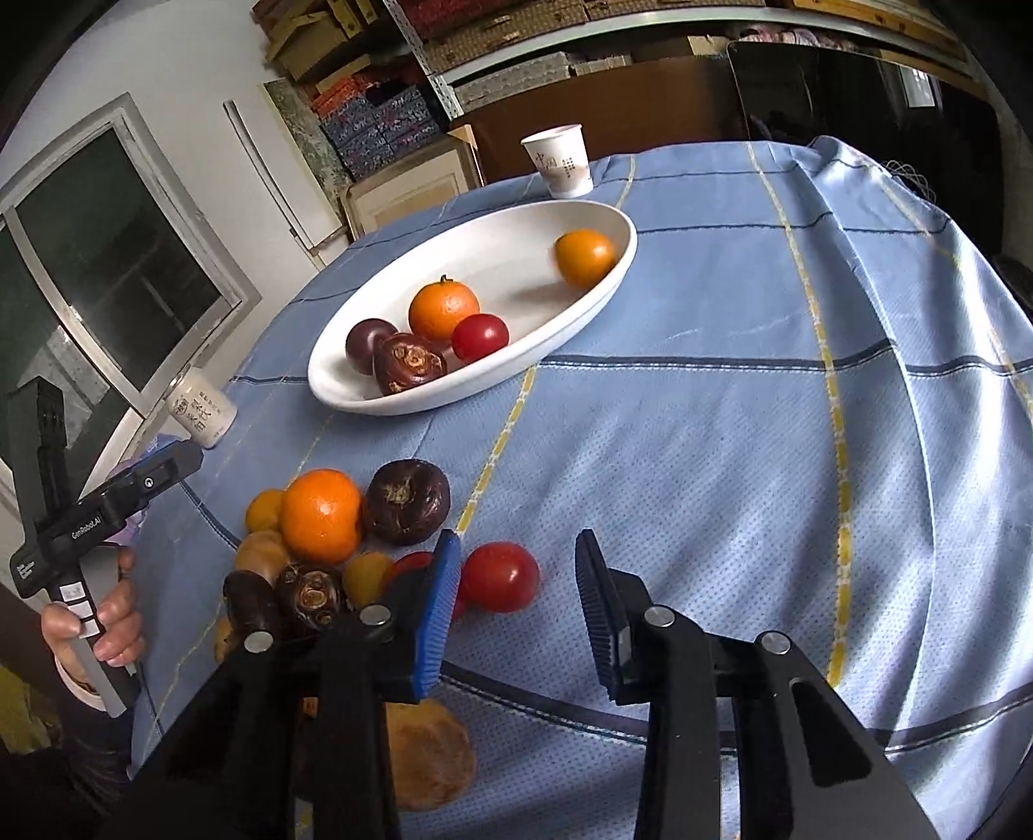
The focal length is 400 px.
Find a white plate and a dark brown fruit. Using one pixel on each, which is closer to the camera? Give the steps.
White plate: at (500, 252), depth ≈ 33.3 cm
Dark brown fruit: at (407, 503), depth ≈ 17.0 cm
Compare the depths: 17.0 < 33.3
Closer to the camera: dark brown fruit
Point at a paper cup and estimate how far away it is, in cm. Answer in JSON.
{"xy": [557, 152], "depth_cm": 35.7}
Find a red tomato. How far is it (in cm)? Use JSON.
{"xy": [500, 572], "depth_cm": 13.1}
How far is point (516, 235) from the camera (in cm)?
32.9
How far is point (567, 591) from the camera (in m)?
0.139
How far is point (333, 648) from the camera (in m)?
0.060
